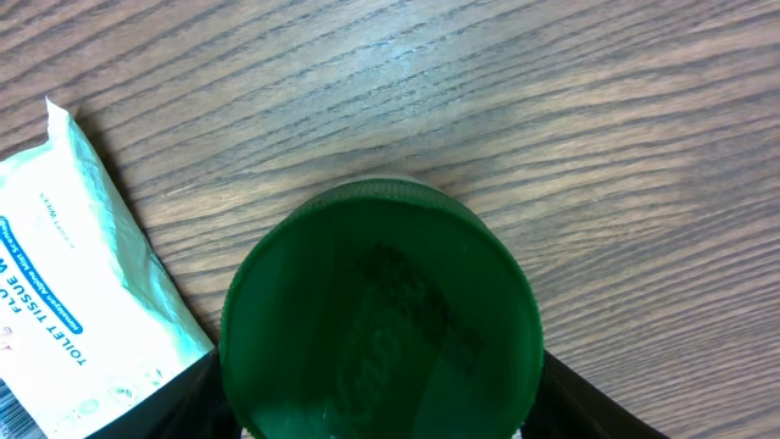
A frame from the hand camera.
The TCP reaches the green-lidded jar at (380, 339) after a tool-frame translation of 0.0 in left, 0.8 in up and 0.5 in back.
To line the gripper up with the wipes pack at (101, 334), it needs to move 4.2 in left.
Measured from the camera, the wipes pack at (101, 334) is 5.7 in away.
